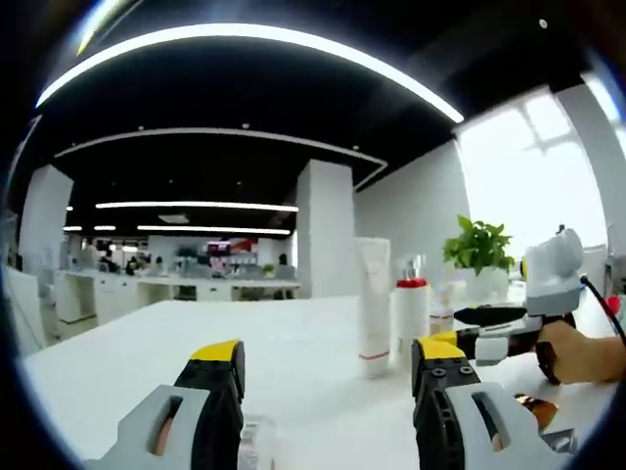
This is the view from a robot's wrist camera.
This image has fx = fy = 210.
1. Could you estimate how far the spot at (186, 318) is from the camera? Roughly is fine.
0.5 metres
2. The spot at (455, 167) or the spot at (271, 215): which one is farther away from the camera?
the spot at (271, 215)
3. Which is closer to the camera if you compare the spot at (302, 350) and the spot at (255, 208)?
the spot at (302, 350)
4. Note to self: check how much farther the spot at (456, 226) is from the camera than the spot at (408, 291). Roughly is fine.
1.9 metres
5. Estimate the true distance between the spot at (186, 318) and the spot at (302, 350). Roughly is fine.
0.4 metres
